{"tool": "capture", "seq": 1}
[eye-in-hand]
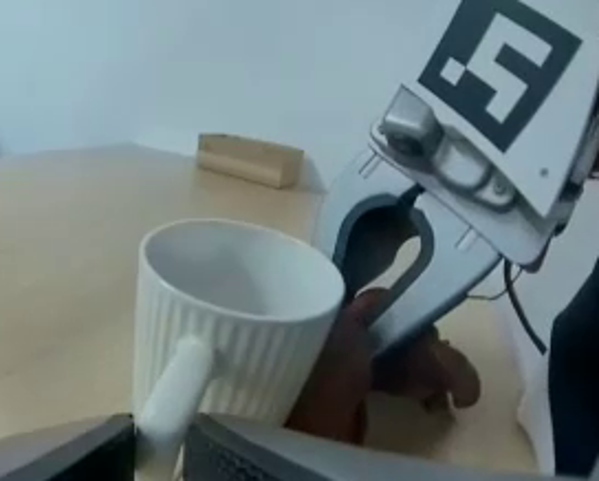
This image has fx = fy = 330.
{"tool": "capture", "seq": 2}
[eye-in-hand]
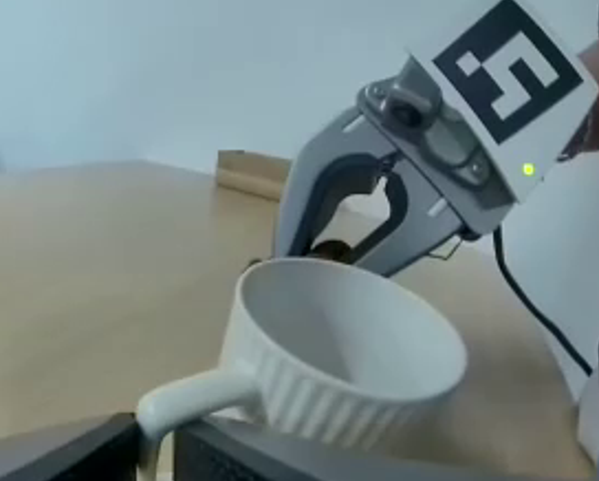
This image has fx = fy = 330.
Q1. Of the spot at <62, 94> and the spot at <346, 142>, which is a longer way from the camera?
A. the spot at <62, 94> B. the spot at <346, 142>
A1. A

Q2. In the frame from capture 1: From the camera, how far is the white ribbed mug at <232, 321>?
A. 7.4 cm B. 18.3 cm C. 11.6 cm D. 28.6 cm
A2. C

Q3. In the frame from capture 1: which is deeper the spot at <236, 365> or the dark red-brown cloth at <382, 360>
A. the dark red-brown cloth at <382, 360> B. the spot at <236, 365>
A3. A

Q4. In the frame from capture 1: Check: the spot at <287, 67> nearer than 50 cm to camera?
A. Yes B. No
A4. B

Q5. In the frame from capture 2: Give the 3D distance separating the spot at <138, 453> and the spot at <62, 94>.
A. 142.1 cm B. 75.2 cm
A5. A

